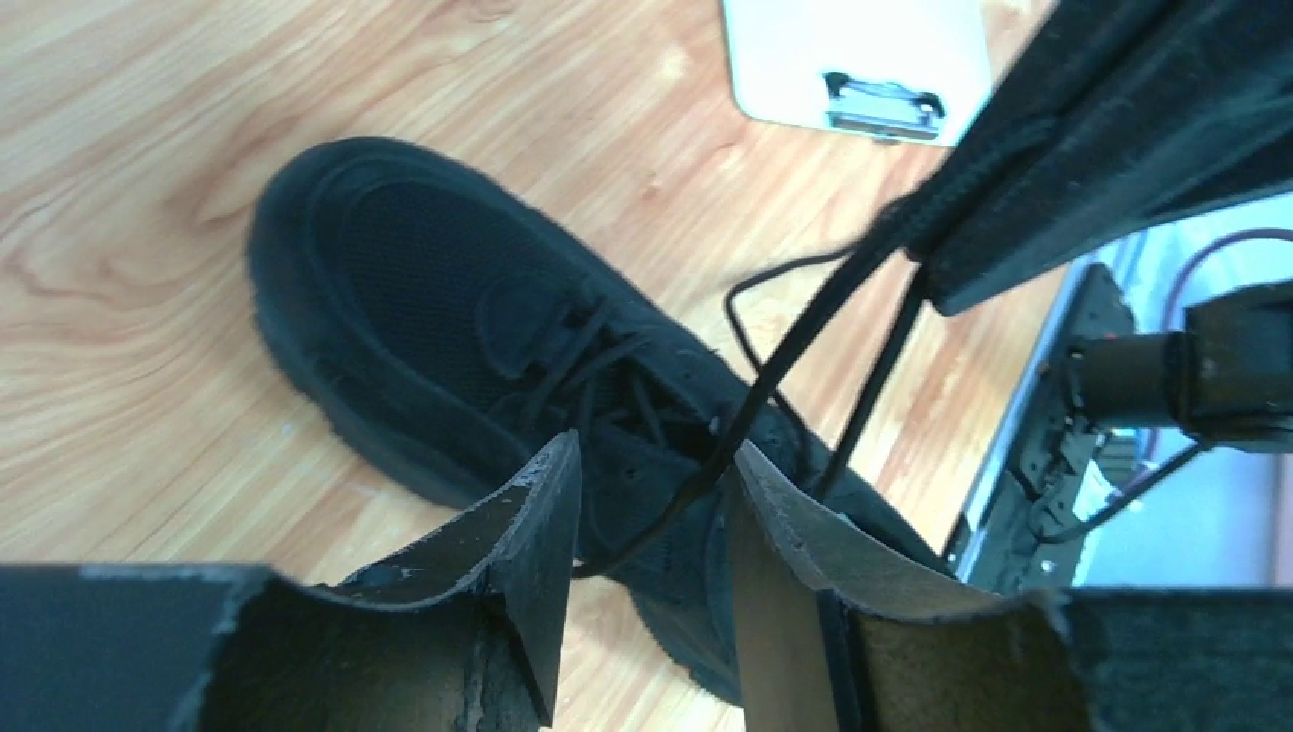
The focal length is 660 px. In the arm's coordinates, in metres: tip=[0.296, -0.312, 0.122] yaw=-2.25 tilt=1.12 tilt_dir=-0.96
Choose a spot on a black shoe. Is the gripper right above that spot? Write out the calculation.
Black shoe: pixel (464, 336)
Where the gripper would land: (592, 452)
Offset right in the picture ≈ -0.033 m
Offset up in the picture ≈ 0.030 m
Picture right, in the arm's axes = (cos(yaw), sin(yaw)) = (cos(-2.25), sin(-2.25)) = (-0.628, -0.778)
Picture up, in the arm's axes = (-sin(yaw), cos(yaw)) = (0.778, -0.628)
Move = offset right × picture right + offset up × picture up = -0.033 × (-0.628, -0.778) + 0.030 × (0.778, -0.628) = (0.044, 0.007) m
New position = tip + move = (0.296, -0.312) + (0.044, 0.007) = (0.340, -0.305) m
Distance to move = √(0.044² + 0.007²) = 0.045 m
Lined up (within 0.02 m)? 0.045 ≥ 0.02, so no
